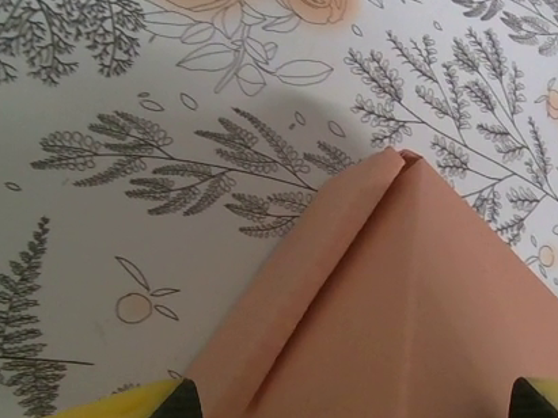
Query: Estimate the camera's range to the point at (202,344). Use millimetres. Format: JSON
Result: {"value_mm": 147}
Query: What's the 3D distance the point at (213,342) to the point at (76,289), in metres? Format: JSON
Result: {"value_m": 0.036}
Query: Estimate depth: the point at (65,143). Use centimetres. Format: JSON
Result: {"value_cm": 13.9}
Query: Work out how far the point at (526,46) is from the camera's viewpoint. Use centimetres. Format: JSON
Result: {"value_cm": 21.5}
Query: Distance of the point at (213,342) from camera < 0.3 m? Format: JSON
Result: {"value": true}
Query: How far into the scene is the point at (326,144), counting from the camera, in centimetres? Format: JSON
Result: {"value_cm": 17.0}
